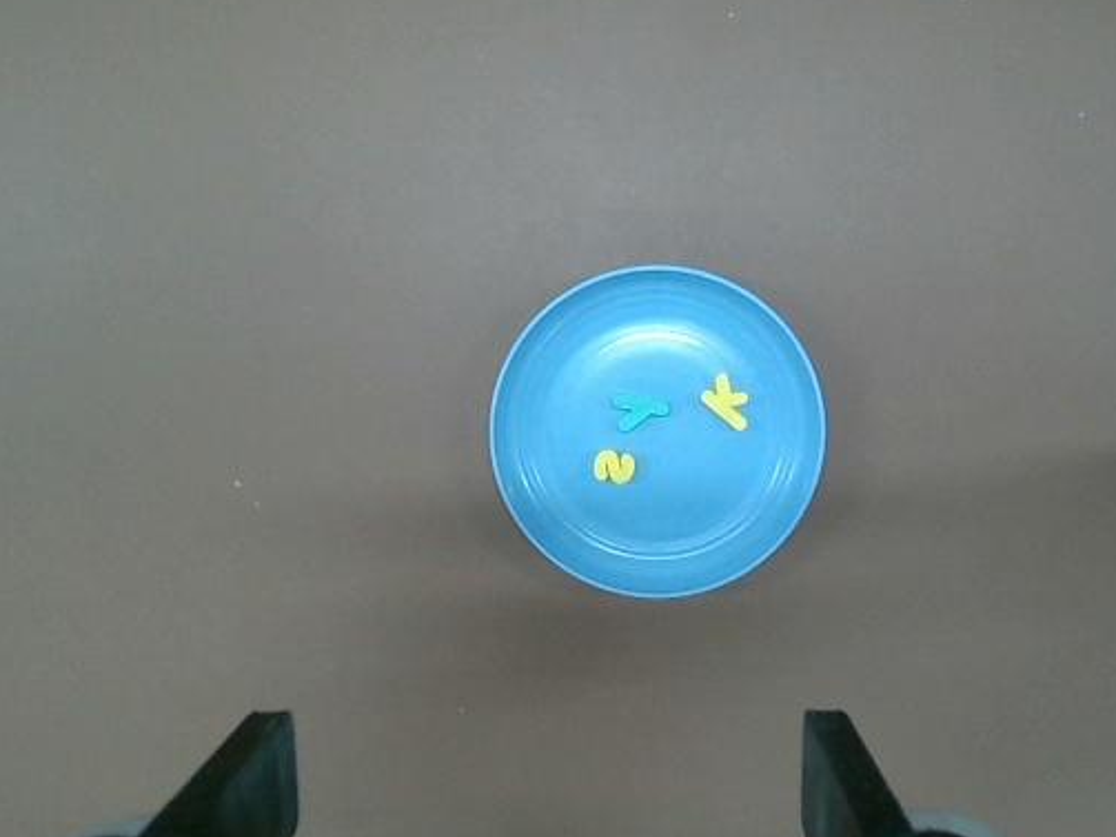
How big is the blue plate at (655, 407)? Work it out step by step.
Real span ≈ 19.6 cm
Edge pixels: (491, 431), (824, 431)
Apparent span = 824 - 491 = 333 px
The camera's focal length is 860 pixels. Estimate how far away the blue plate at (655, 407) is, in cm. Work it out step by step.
Distance = focal length * real span / apparent span = 860 * 19.6 / 333 = 50.6 cm
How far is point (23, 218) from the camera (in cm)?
52.9
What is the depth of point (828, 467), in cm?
53.2
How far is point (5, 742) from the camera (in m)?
0.562
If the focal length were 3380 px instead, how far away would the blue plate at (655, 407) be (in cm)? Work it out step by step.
Distance = focal length * real span / apparent span = 3380 * 19.6 / 333 = 198.9 cm
